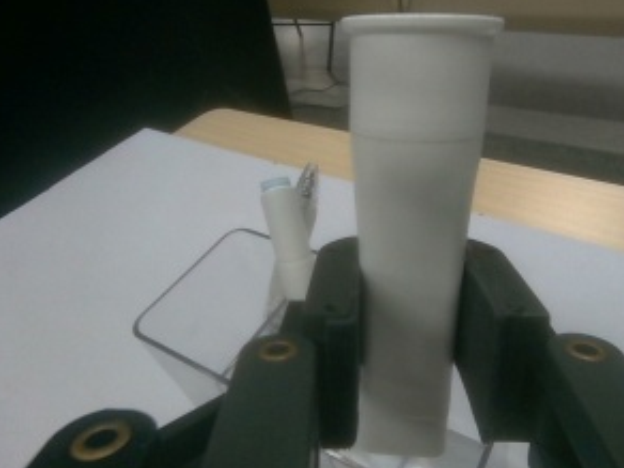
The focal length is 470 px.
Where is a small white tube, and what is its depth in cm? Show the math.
Position in the image: (293, 259)
Edge pixels: (273, 242), (306, 235)
Size in pixels = √((306 − 273)² + (242 − 235)²) = 34 px
Real size ≈ 1.2 cm
Depth = focal length × real size / size in pixels = 470 × 1.2 / 34 = 16.6 cm
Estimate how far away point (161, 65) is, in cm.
116.4
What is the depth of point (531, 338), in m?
0.072
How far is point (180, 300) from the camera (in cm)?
18.3
